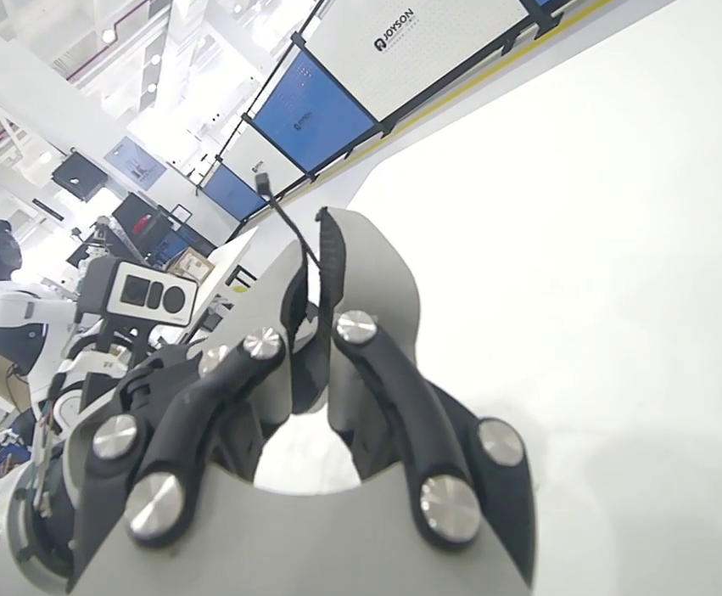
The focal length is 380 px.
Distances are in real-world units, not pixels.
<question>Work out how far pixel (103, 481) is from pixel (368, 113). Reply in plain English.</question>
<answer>9.1 feet</answer>
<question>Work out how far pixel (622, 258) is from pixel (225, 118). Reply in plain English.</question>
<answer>18.7 feet</answer>
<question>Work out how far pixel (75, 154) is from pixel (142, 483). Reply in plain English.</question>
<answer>12.6 feet</answer>
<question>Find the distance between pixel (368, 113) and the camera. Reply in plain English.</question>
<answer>The depth is 8.1 feet.</answer>
